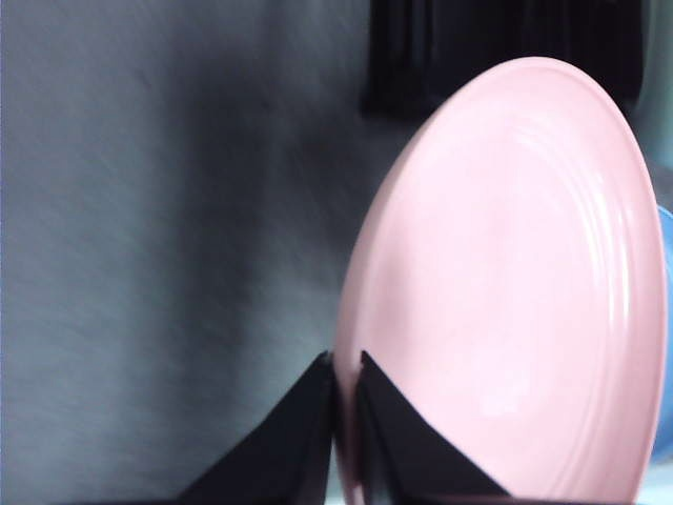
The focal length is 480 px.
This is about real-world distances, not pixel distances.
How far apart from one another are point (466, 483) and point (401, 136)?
28.8 cm

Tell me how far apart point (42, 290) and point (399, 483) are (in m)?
0.255

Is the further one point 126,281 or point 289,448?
point 126,281

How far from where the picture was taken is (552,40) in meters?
0.306

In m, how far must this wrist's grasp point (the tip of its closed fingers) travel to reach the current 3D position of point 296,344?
0.181

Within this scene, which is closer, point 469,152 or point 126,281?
point 469,152

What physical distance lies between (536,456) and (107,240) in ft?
0.791

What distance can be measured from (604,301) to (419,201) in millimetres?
134

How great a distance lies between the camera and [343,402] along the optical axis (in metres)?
0.105

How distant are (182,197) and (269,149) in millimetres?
62

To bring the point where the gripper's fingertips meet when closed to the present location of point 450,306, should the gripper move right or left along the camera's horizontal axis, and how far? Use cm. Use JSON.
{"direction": "right", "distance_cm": 3.4}

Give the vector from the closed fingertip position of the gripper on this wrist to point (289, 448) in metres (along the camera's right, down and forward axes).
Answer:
(-0.010, 0.003, -0.043)

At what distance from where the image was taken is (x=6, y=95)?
26.2cm

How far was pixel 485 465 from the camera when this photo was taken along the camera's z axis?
0.539ft

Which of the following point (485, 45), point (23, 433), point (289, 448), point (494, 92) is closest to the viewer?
point (289, 448)

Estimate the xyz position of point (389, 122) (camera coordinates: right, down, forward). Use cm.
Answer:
(3.1, -9.0, 33.0)

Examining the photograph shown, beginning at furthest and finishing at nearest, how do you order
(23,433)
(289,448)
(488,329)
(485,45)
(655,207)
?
(485,45), (23,433), (655,207), (488,329), (289,448)

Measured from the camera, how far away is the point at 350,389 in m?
0.106

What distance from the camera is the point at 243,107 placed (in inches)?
11.86

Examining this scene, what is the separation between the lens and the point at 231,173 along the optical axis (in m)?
0.296

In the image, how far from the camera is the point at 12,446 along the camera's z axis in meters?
0.249

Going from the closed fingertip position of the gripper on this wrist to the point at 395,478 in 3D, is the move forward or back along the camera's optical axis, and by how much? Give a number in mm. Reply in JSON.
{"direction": "back", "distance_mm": 51}

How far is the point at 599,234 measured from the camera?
21.8 centimetres

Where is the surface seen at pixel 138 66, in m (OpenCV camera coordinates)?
(-0.122, -0.110, 0.284)

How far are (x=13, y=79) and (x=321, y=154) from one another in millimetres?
178

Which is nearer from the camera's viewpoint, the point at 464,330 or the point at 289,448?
the point at 289,448

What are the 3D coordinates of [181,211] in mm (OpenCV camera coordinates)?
(-97, -24, 285)
